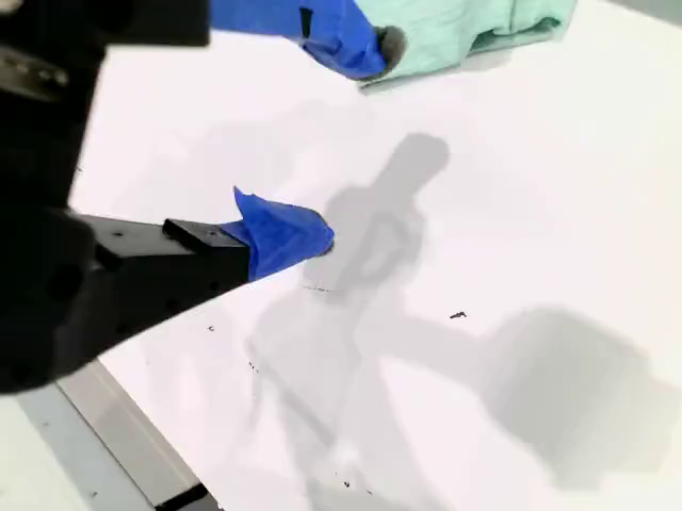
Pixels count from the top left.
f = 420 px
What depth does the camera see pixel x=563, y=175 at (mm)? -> 110
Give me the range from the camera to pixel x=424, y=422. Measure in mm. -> 136
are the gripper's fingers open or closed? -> open
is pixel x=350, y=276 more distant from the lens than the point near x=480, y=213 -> yes
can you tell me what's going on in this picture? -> a dark gripper with blue-wrapped fingertips is over a white surface with some small dark marks and soft grey shadows, and a piece of light green cloth lies near the top.
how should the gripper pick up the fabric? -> pinch a raised fold or edge of the cloth gently between the fingertips and lift slowly.
